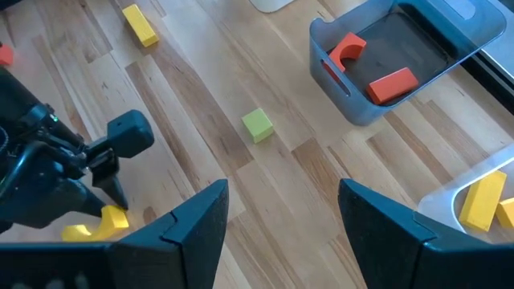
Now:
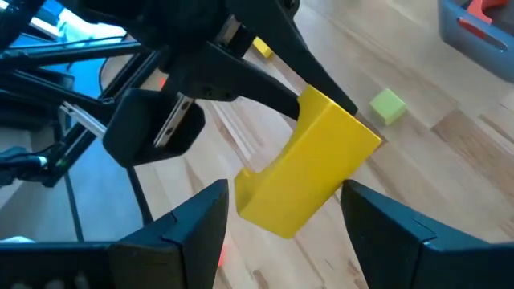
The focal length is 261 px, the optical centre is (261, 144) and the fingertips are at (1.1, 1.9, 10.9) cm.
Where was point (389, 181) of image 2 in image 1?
[251, 199]
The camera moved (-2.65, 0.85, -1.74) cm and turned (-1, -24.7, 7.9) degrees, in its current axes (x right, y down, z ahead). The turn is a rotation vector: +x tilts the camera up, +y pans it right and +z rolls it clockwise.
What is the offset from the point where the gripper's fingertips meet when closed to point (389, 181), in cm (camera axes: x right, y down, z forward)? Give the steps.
Same point in image 1: (251, 199)
Lens distortion: small, but the point shifts too little to triangulate reliably
Depth: about 32.7 cm
Right of the camera = (x - centre x) * depth / focal length = (389 - 261) * 32.7 / 261 = 16.0 cm
Down from the camera = (y - centre y) * depth / focal length = (181 - 144) * 32.7 / 261 = 4.6 cm
From the fingertips = (right, down, depth) - fingertips = (16.0, 4.6, 32.7) - (1.1, 1.9, 10.9) = (14.9, 2.7, 21.8) cm
Between the fingers? no
